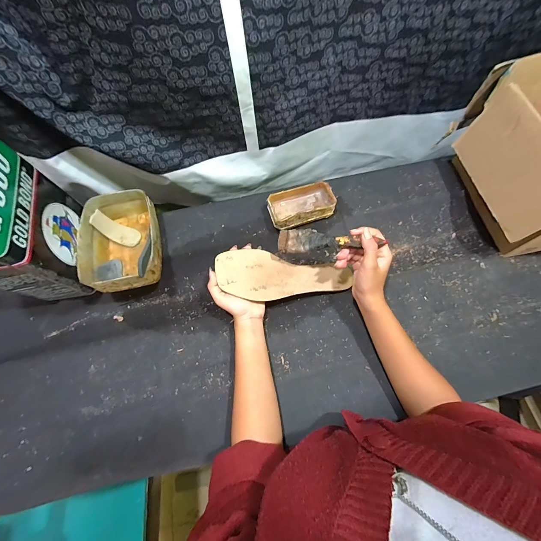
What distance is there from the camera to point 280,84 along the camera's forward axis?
54.3 cm

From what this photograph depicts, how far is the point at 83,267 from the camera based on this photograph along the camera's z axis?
1.489 ft

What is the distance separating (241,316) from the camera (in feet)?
1.38

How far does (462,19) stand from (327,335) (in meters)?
0.66

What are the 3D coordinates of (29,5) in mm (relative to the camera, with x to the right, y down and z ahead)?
(-344, -379, 384)

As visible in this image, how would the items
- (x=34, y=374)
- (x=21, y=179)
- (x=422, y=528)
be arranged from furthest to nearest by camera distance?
(x=34, y=374) → (x=21, y=179) → (x=422, y=528)

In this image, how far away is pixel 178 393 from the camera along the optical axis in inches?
17.02

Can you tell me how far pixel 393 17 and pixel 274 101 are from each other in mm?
263

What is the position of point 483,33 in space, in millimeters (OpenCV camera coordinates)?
(436, -484, 533)

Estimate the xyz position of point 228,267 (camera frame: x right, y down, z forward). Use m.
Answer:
(-0.068, -0.004, 0.433)

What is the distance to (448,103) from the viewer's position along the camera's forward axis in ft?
2.16

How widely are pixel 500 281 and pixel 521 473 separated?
0.39m

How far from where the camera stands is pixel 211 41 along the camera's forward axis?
44.6 cm

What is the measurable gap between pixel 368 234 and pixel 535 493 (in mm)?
284

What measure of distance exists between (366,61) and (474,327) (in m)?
0.57

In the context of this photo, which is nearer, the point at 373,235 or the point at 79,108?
the point at 373,235

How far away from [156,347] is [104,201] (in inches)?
11.82

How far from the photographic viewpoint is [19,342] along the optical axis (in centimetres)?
49.0

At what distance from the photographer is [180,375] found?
1.448ft

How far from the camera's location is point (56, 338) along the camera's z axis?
1.631 ft

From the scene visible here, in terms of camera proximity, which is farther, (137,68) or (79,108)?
(79,108)

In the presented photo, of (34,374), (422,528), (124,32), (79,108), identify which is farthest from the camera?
(79,108)

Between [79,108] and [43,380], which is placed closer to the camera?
[43,380]
